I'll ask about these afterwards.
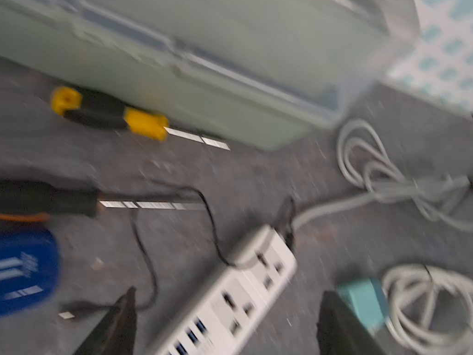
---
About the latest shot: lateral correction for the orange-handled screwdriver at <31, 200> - 0.151 metres left
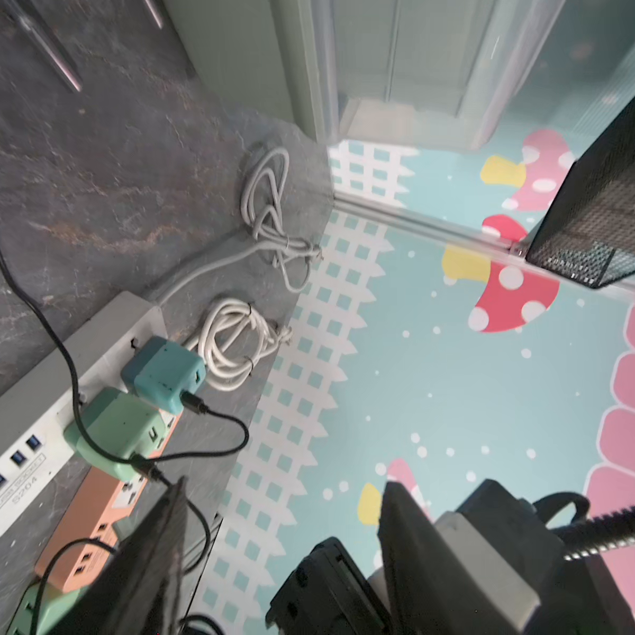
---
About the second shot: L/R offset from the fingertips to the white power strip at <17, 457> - 0.147 metres left
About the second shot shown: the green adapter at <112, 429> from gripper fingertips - 0.164 metres
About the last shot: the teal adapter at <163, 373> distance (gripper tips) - 0.178 metres
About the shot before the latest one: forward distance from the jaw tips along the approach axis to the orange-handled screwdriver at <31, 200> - 0.135 metres
